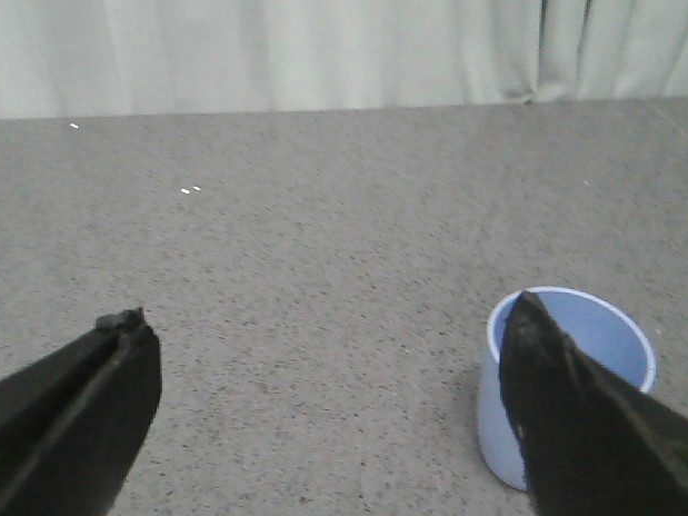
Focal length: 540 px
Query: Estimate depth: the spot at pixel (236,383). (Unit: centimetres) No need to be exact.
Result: 39 centimetres
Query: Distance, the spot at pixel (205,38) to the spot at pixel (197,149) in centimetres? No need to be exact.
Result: 13 centimetres
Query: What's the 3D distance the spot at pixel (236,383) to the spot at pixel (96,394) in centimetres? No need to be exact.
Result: 31 centimetres
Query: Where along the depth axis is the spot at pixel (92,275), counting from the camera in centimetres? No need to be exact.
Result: 47 centimetres
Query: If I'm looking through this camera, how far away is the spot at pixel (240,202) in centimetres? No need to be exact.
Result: 55 centimetres
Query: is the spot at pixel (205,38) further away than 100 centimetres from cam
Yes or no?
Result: No
